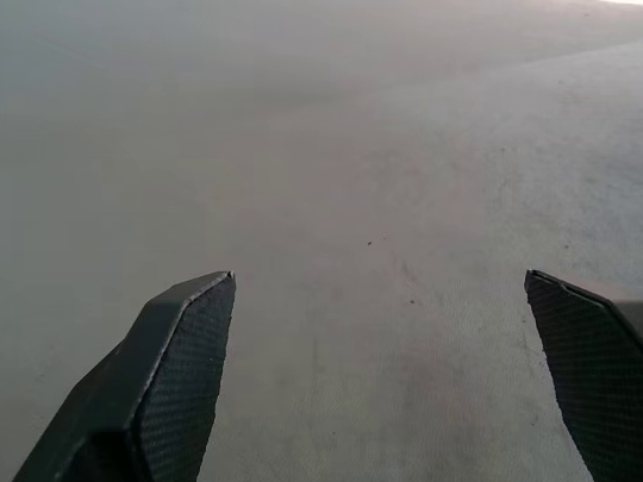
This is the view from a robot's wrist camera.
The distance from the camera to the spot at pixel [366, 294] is 15 cm.
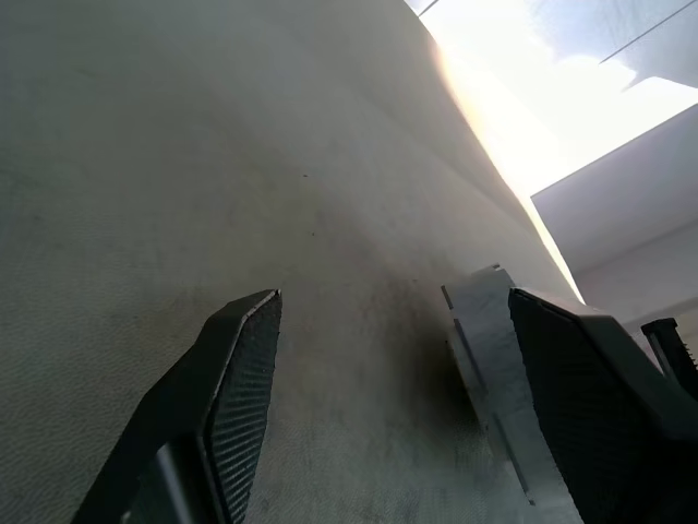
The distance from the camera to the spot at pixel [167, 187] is 11 cm.
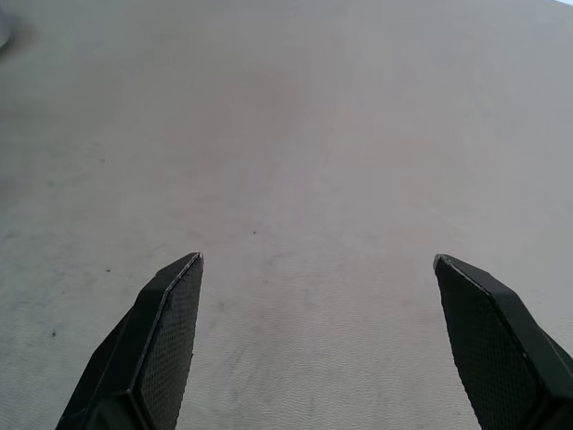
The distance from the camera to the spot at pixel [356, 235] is 20 cm.
